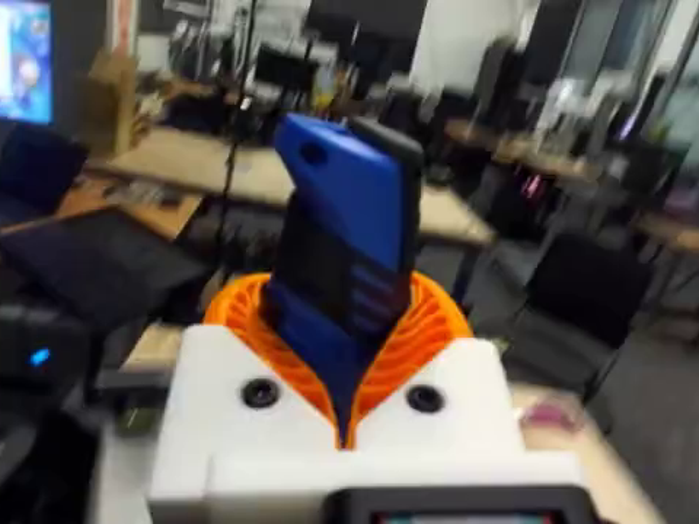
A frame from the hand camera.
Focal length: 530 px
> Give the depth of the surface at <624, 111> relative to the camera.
414.4 centimeters.
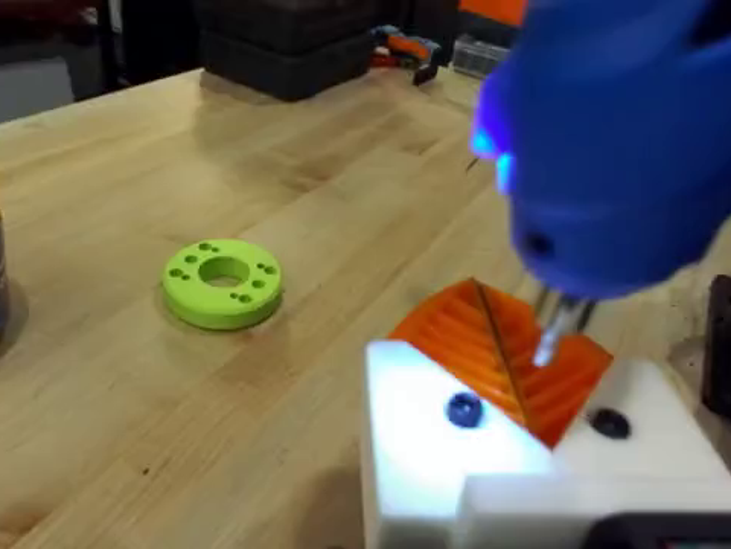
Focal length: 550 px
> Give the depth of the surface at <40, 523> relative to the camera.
26.6 centimeters.
